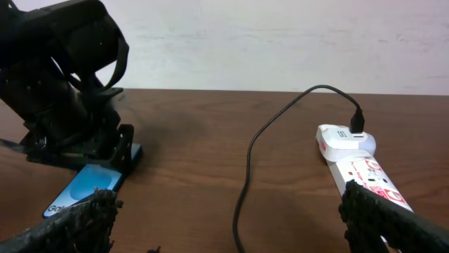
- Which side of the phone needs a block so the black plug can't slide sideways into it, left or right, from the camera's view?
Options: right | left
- right
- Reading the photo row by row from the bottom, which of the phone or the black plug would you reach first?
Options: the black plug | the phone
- the phone
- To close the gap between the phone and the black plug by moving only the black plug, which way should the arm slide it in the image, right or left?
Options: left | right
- left
